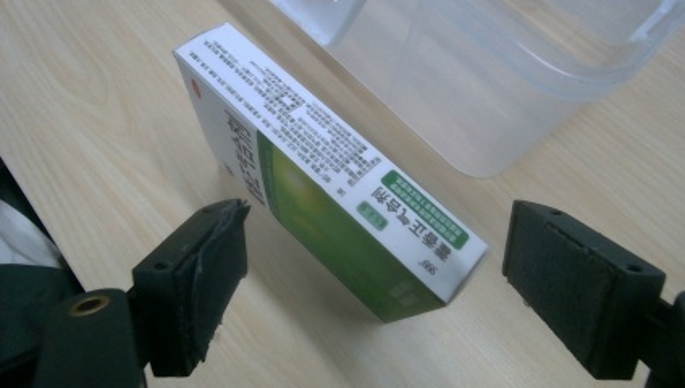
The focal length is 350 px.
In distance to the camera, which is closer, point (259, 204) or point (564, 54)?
point (259, 204)

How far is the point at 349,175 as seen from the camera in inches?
4.80

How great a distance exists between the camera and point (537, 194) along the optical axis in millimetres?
249

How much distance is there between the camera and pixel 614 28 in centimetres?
33.7

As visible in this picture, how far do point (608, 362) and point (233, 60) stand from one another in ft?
0.473

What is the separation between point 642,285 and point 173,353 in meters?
0.088

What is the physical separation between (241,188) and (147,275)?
6.37 inches

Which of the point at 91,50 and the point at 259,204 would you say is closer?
the point at 259,204

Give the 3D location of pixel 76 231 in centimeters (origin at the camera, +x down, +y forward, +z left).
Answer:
(2.2, 19.7, 15.0)

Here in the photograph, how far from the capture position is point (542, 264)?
85mm

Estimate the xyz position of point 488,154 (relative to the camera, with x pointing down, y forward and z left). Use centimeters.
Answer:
(-2.5, 21.9, -9.2)

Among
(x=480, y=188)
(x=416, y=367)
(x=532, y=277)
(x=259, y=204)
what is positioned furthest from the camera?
(x=480, y=188)

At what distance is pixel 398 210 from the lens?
118 mm

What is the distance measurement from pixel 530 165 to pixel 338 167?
19.5 cm

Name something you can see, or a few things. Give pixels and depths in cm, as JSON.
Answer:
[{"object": "green-and-white box", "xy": [323, 173], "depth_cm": 12.1}]

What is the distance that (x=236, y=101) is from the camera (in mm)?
129

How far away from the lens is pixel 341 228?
0.134 metres

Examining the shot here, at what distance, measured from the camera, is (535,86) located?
0.157 metres
